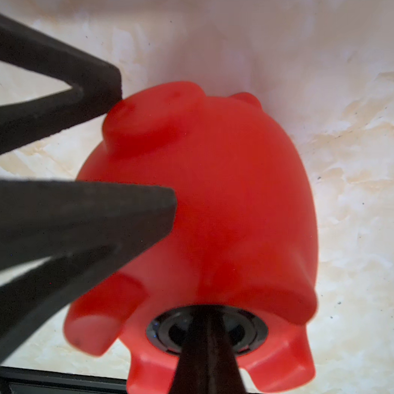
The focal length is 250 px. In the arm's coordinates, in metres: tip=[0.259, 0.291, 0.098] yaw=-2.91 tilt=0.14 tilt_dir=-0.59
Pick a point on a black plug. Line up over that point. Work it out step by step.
Black plug: at (165, 329)
Going straight down, the gripper lands at: (221, 210)
Offset right in the image ≈ -0.014 m
Offset up in the image ≈ 0.005 m (measured in the arm's xy plane; from this camera angle, the point appears below the landing spot)
Image right, in the arm's axes = (cos(yaw), sin(yaw)) = (cos(-2.91), sin(-2.91)) = (-0.973, -0.230)
Image up, in the arm's axes = (-sin(yaw), cos(yaw)) = (0.230, -0.973)
Move = offset right × image right + offset up × image up = -0.014 × (-0.973, -0.230) + 0.005 × (0.230, -0.973) = (0.015, -0.002) m
Goal = tip + move = (0.259, 0.291) + (0.015, -0.002) = (0.274, 0.289) m
Distance to move = √(0.015² + (-0.002)²) = 0.015 m
Already lined up (within 0.02 m)? 0.015 < 0.02, so yes
